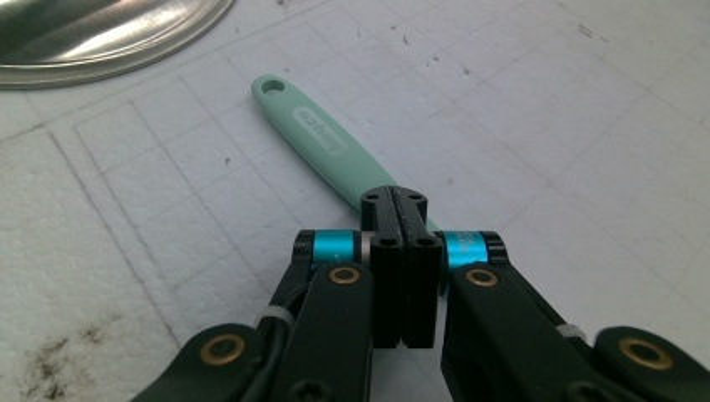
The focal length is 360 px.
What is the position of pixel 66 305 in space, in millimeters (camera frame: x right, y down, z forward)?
(-75, 28, 94)

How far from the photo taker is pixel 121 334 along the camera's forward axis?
0.092 meters

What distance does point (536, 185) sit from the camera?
5.06 inches

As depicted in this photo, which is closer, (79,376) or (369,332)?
(369,332)

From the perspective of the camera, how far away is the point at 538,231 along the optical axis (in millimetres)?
120

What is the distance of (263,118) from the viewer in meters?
0.131

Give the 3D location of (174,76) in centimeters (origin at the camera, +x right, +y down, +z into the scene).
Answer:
(-6.8, -4.7, 13.7)

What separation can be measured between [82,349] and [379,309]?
2.97 inches

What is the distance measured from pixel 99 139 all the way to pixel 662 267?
0.190 m

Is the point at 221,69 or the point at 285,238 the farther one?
the point at 221,69

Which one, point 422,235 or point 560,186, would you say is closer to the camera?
point 422,235

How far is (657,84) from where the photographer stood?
0.160 m

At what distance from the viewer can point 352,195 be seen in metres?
0.106

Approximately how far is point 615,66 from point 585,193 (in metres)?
0.077

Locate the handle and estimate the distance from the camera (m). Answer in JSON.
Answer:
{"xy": [320, 133], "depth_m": 0.123}

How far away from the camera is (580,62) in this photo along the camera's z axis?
0.162 metres

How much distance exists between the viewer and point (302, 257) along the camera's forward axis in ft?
0.267

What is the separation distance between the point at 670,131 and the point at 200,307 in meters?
0.188
